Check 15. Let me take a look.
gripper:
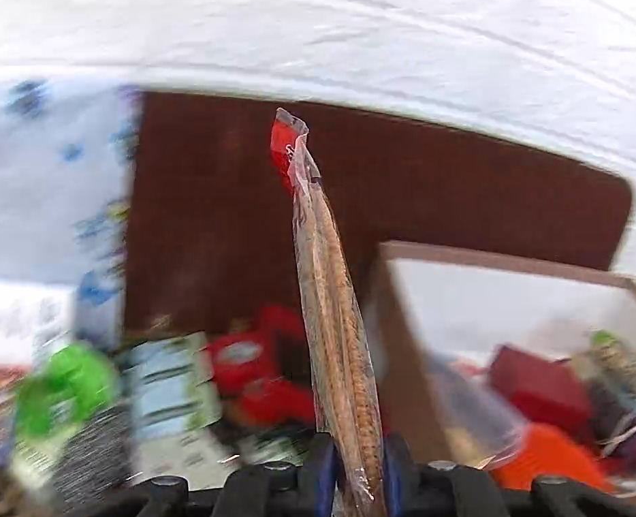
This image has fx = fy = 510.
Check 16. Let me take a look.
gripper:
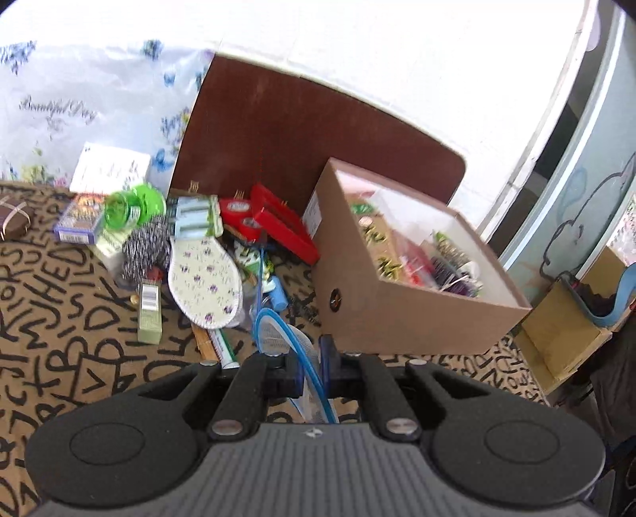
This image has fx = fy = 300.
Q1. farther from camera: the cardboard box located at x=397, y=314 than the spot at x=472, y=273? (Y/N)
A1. N

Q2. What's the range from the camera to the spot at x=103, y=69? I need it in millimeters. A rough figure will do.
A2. 269

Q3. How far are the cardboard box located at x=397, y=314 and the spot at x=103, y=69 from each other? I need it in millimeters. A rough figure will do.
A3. 512

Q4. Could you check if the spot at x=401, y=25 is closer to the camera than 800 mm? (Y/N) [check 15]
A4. Y

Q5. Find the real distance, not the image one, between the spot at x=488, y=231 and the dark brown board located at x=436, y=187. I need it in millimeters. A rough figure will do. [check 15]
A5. 73

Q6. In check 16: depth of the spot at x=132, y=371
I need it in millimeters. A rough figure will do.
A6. 216

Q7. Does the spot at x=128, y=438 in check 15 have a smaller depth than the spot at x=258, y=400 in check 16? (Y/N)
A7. N

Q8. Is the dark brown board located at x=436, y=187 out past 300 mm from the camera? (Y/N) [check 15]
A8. Y

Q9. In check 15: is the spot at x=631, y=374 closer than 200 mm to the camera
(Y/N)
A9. N

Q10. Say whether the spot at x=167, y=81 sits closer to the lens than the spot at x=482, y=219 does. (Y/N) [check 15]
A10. Y

